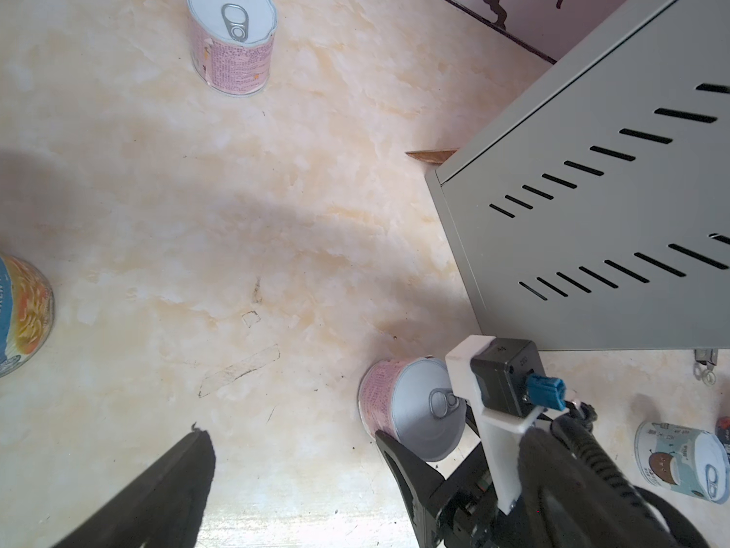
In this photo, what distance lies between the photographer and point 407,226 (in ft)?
1.219

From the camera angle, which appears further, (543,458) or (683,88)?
(683,88)

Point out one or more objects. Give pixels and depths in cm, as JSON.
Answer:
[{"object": "pale short can", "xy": [681, 461], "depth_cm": 40.0}]

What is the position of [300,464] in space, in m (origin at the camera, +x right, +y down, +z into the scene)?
(-0.055, 0.151, 0.282)

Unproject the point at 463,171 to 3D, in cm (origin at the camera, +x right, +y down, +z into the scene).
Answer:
(10.4, -10.1, 34.0)

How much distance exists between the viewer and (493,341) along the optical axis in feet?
0.647

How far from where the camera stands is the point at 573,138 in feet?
0.793

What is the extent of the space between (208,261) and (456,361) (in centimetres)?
22.0

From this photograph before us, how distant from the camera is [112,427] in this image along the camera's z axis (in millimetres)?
239

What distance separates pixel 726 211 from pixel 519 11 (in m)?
0.505

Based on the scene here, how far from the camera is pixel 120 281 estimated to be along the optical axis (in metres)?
0.257

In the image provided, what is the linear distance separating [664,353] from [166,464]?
677 mm

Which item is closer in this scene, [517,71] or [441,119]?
[441,119]

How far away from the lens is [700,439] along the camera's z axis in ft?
1.319

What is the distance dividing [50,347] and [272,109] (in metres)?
0.266

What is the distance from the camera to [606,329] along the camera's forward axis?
0.854 feet

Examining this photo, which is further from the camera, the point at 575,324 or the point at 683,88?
the point at 575,324

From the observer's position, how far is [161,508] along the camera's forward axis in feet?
0.253
